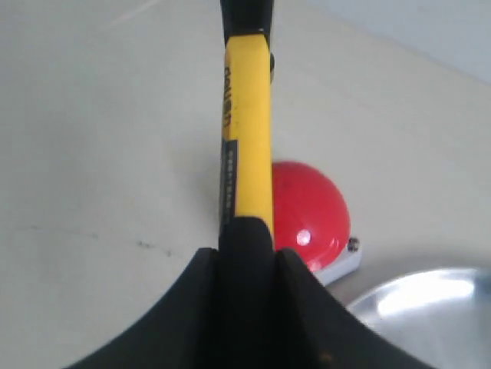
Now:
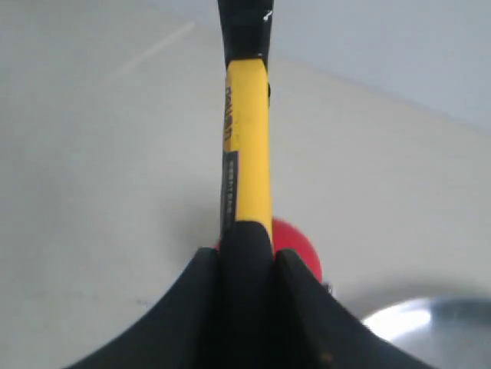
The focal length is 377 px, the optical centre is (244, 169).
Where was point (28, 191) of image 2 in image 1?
[33, 127]
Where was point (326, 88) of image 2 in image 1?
[360, 45]
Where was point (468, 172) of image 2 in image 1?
out of view
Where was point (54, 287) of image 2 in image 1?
[54, 225]
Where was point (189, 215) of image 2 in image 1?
[201, 166]
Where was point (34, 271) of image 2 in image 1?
[35, 208]
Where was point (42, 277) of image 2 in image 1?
[43, 214]
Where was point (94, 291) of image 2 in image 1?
[96, 234]
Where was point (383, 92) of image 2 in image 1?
[424, 55]
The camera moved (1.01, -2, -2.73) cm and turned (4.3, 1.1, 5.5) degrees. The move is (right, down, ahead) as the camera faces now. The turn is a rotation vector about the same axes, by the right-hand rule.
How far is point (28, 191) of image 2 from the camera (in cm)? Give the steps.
Match in image 1: (33, 127)
Lens distortion: small
Without the rotation = (33, 127) rotated by (-4.3, -1.1, -5.5) degrees = (22, 176)
Parallax in y = 176 − 191 = -15 px
Pixels from centre = 176 − 169 = 7 px
Depth = (focal length × move down − pixels from centre × move ahead) ÷ parallax = (377 × (-2) − 7 × (-2.73)) ÷ (-15) = (-754 − (-19.11)) ÷ (-15) = -734.89 ÷ (-15) = 49.0 cm
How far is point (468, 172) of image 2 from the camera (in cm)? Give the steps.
Match in image 1: out of view, so can't triangulate
Depth by eye ≈ 37.5 cm
